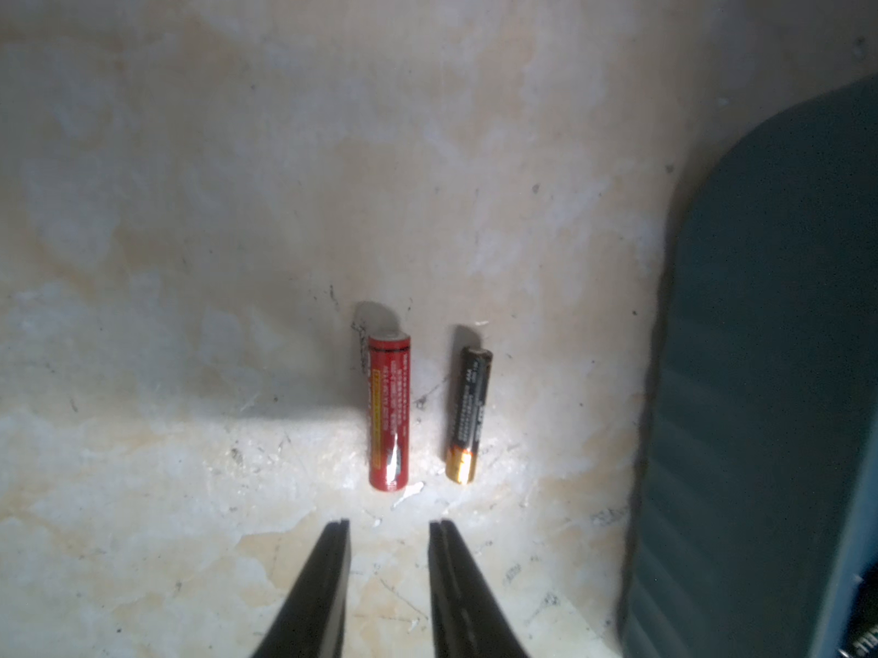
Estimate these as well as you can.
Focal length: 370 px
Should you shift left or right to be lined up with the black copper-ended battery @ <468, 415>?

Right.

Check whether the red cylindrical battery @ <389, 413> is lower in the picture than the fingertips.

No.

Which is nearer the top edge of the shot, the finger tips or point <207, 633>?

The finger tips.

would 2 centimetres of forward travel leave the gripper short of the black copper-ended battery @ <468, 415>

Yes.

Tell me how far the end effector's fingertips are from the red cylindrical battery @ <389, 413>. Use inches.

About 1.3 inches.

